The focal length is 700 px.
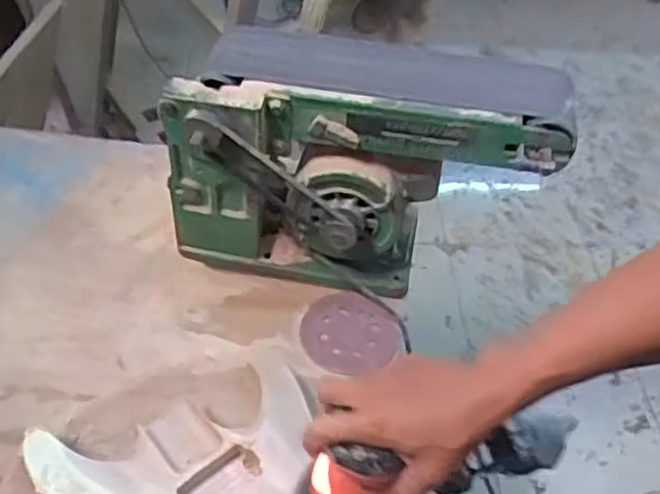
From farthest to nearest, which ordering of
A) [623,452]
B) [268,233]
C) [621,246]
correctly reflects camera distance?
[621,246] → [623,452] → [268,233]

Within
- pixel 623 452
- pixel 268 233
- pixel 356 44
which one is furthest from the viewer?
pixel 623 452

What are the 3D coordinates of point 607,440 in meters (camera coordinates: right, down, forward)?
(0.625, 0.435, 1.574)

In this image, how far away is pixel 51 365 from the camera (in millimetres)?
806

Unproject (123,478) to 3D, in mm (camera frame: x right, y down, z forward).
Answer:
(-200, 223, 674)

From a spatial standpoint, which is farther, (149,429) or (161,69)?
(161,69)

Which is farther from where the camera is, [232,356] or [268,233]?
[268,233]

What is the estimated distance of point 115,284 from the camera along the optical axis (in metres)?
0.889

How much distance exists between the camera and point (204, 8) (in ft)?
5.439

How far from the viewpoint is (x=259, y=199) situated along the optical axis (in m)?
0.824

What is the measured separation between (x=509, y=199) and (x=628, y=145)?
65.6 cm

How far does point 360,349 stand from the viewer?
848mm

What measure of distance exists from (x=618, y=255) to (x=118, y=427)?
1.658 metres

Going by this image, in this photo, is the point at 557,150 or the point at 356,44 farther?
the point at 356,44

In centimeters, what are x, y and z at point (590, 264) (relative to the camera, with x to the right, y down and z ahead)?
(74.7, 5.0, 200.3)

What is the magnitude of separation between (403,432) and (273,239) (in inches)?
17.51

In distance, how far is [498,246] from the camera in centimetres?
202.9

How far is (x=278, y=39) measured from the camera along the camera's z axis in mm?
817

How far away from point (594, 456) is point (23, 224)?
1264 mm

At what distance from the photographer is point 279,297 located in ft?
2.931

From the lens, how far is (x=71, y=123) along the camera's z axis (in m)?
2.162

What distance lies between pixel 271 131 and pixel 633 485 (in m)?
1.212

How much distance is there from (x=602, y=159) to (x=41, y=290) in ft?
6.396
